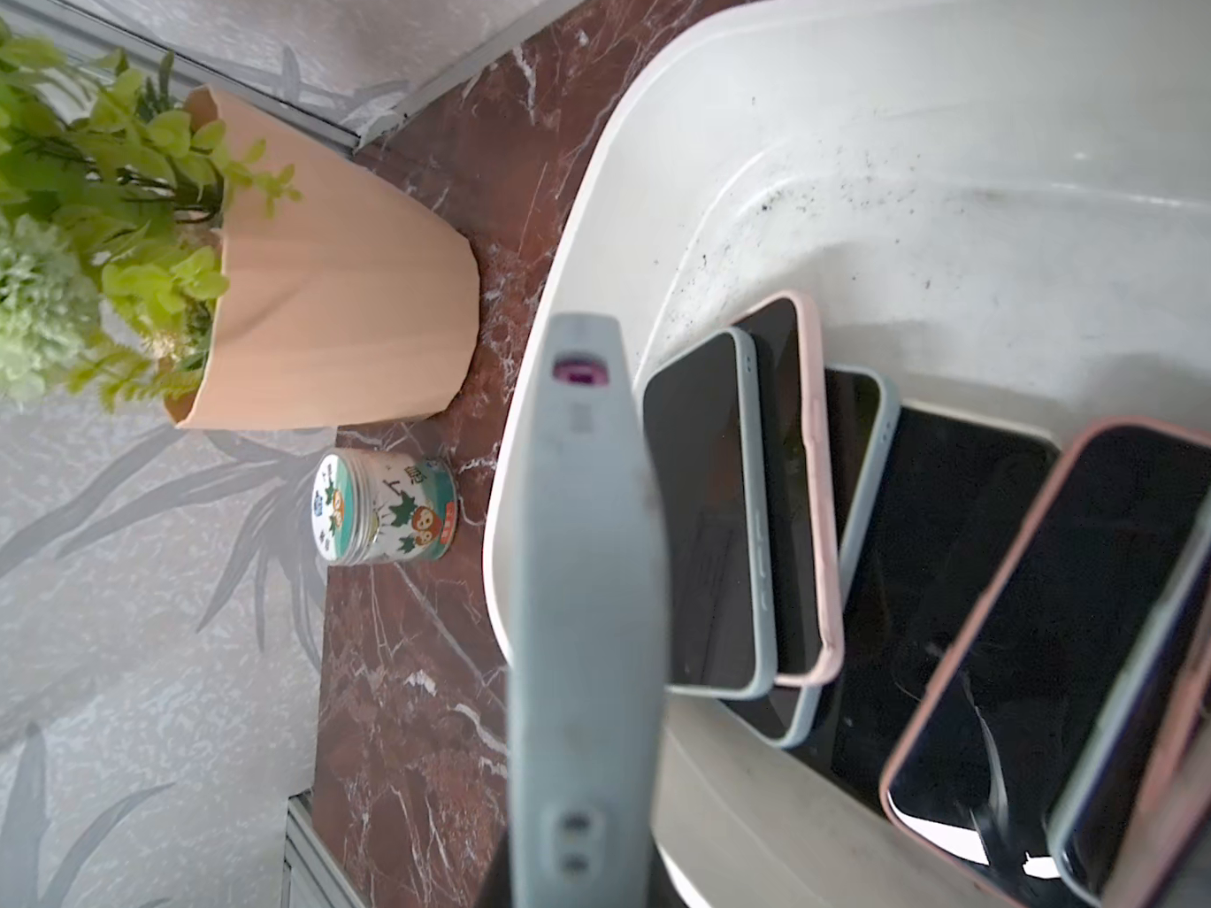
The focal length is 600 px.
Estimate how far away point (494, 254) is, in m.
0.451
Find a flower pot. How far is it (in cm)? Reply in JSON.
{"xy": [347, 313], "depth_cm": 37.2}
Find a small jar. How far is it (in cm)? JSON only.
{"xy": [382, 505], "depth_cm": 43.6}
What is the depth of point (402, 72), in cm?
54.9
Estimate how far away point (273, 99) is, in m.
0.603
